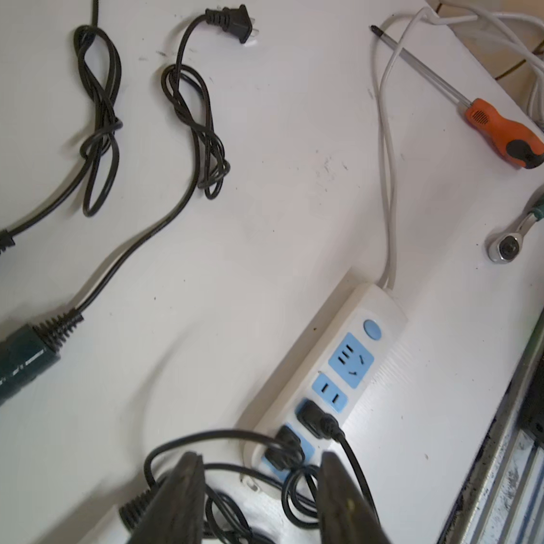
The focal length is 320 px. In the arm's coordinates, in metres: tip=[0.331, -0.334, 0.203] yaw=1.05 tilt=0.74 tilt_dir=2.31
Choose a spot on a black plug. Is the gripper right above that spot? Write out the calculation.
Black plug: pixel (321, 424)
Where the gripper would land: (200, 402)
Gap right in the image: about 0.084 m
Gap up in the image: about -0.012 m
Image right, in the arm's axes = (cos(yaw), sin(yaw)) = (cos(1.05), sin(1.05)) = (0.498, 0.867)
Image up, in the arm's axes = (-sin(yaw), cos(yaw)) = (-0.867, 0.498)
Move = gap right * image right + gap up * image up = 0.084 * (0.498, 0.867) + (-0.012) * (-0.867, 0.498) = (0.052, 0.067) m
New position = tip + move = (0.331, -0.334) + (0.052, 0.067) = (0.383, -0.267) m
Distance to move = sqrt(0.052^2 + 0.067^2) = 0.085 m
Lined up (within 0.02 m)? 0.085 >= 0.02, so no
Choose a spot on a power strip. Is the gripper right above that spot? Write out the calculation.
Power strip: pixel (330, 380)
Where the gripper would land: (200, 402)
Gap right in the image: about 0.105 m
Gap up in the image: about 0.016 m
Image right, in the arm's axes = (cos(yaw), sin(yaw)) = (cos(1.05), sin(1.05)) = (0.498, 0.867)
Image up, in the arm's axes = (-sin(yaw), cos(yaw)) = (-0.867, 0.498)
Move = gap right * image right + gap up * image up = 0.105 * (0.498, 0.867) + 0.016 * (-0.867, 0.498) = (0.038, 0.099) m
New position = tip + move = (0.331, -0.334) + (0.038, 0.099) = (0.369, -0.235) m
Distance to move = sqrt(0.038^2 + 0.099^2) = 0.106 m
Lined up (within 0.02 m)? 0.106 >= 0.02, so no
